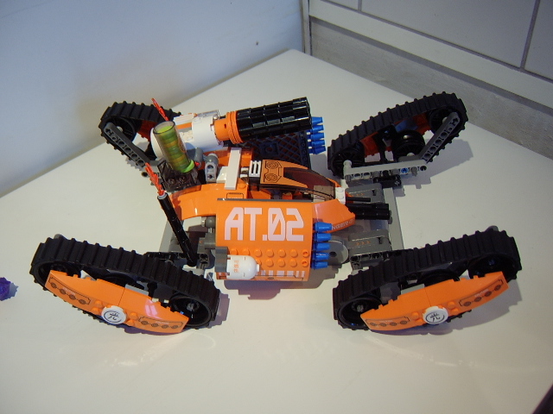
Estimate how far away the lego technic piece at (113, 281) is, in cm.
35.1
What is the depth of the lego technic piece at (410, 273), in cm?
34.2
